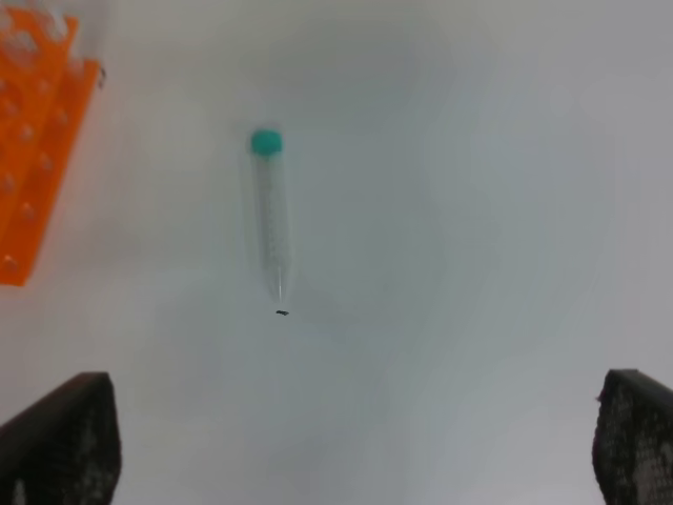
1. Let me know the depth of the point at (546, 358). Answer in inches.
The depth is 16.5 inches.
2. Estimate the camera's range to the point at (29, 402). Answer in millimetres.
About 391 millimetres from the camera.
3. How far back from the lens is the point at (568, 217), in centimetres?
Depth: 45.4 centimetres.
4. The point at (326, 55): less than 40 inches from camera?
yes
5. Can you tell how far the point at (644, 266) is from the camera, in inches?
Approximately 17.6 inches.
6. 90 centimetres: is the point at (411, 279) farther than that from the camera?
no
